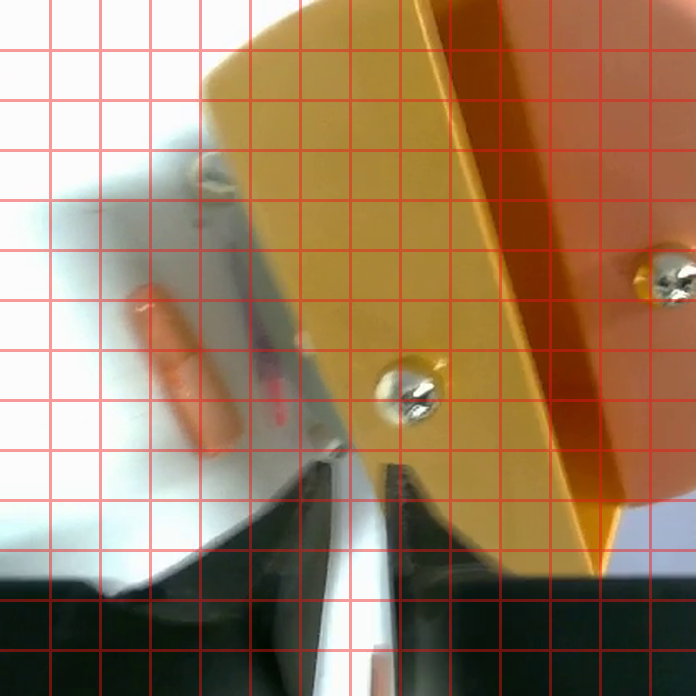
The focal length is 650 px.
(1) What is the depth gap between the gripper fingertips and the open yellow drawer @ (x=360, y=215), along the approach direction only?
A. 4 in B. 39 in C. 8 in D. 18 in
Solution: A
